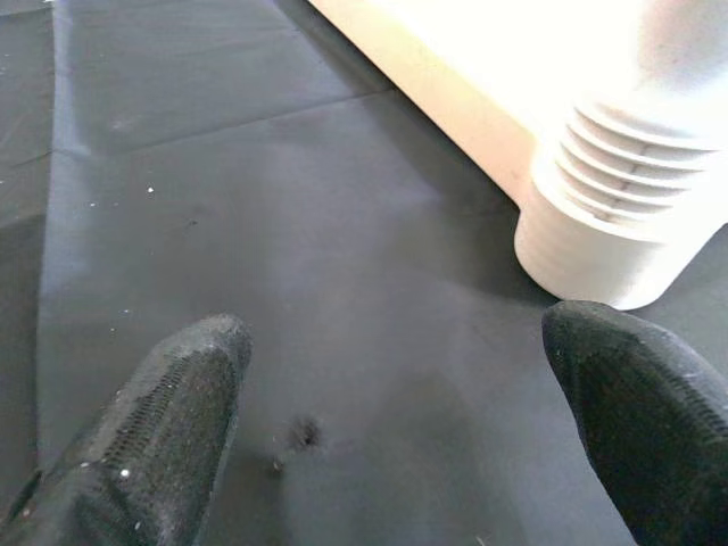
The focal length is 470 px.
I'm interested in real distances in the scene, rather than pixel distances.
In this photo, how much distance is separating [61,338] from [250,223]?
0.077m

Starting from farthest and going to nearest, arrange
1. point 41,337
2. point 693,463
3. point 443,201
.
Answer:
point 443,201 > point 41,337 > point 693,463

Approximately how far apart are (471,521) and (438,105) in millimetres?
169

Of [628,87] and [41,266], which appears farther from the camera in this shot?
[41,266]

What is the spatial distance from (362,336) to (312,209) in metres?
0.067

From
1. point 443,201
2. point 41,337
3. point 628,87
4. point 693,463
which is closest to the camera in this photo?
point 693,463

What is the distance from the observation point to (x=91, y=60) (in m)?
0.287

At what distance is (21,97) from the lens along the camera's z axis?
0.256 meters

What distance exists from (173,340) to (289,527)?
6.2 centimetres

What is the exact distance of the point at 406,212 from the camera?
0.629 feet

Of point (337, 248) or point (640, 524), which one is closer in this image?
point (640, 524)

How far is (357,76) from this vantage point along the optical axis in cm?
27.2

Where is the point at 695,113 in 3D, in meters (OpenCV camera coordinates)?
(0.070, -0.034, 0.099)

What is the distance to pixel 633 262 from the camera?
128 millimetres

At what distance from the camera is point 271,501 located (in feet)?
0.382

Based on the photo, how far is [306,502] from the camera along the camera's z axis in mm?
116

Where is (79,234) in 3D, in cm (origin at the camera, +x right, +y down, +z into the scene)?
(-11.5, -1.5, 18.4)

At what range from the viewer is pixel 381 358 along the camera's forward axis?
144mm

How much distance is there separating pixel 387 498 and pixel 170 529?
66 mm

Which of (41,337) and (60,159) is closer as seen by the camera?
(41,337)

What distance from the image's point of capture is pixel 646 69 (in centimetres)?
10.1

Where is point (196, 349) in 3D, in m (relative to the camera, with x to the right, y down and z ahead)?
(-0.029, 0.013, 0.078)
